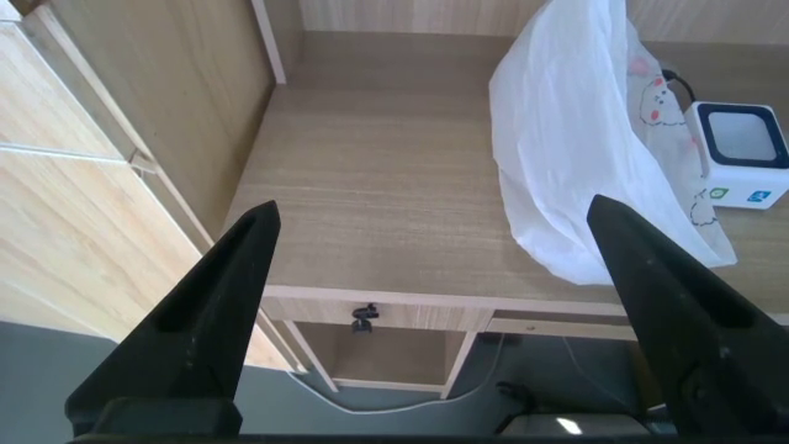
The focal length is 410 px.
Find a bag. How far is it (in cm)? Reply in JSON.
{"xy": [593, 137], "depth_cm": 34.6}
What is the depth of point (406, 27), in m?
0.647
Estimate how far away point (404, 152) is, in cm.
51.0
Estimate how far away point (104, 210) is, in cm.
42.9
